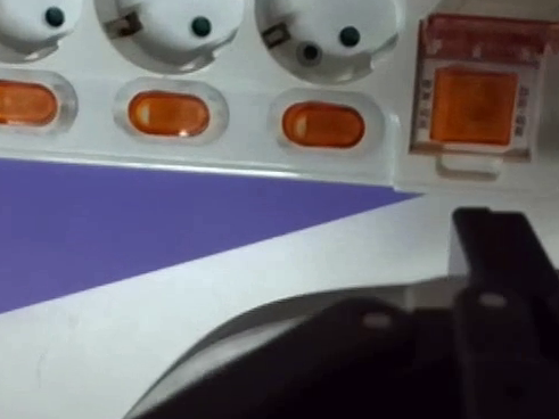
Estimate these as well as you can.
What depth does the camera see the spot at pixel column 260, row 377 at?
A: 17.5 centimetres B: 10.8 centimetres C: 28.3 centimetres
-> B
At what distance from the camera does the long white plastic power strip seen at column 88, row 46 appear?
A: 22.4 centimetres B: 15.5 centimetres
-> A
Is the spot at pixel column 477, row 348 less than 20 centimetres out from the lens?
A: No B: Yes
-> B
What's the range from the camera to the spot at pixel column 252, row 384?
A: 10.6 centimetres B: 31.8 centimetres C: 18.4 centimetres D: 55.0 centimetres
-> A
Depth estimate for the spot at pixel column 0, row 329, please.
A: 57.4 centimetres B: 29.7 centimetres
-> B
